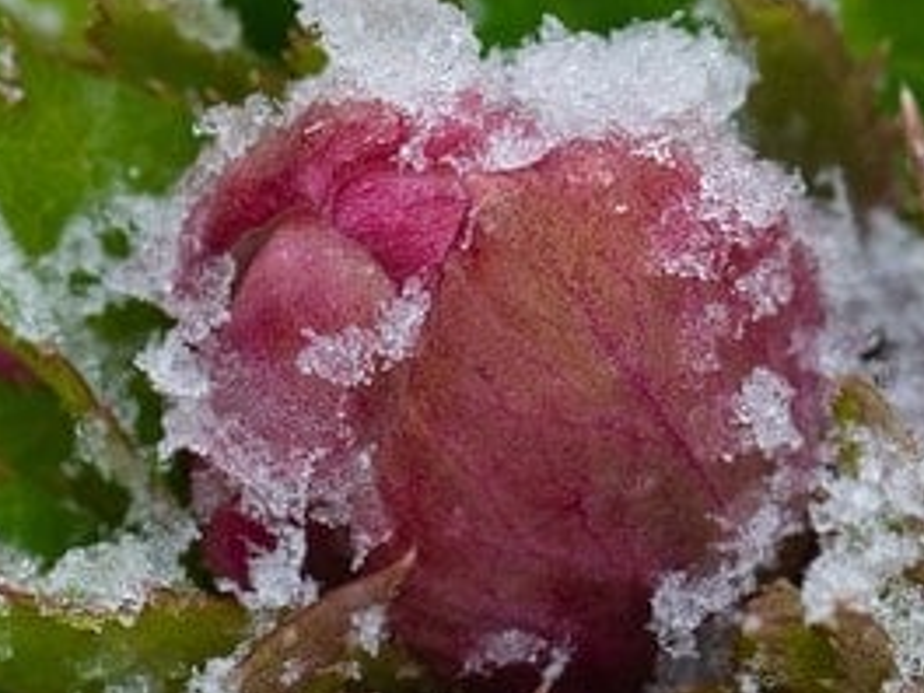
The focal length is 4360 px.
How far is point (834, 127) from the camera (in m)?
0.162
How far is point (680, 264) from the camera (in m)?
0.146
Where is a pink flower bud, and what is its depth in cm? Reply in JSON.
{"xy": [498, 383], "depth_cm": 14.3}
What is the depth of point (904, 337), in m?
0.161
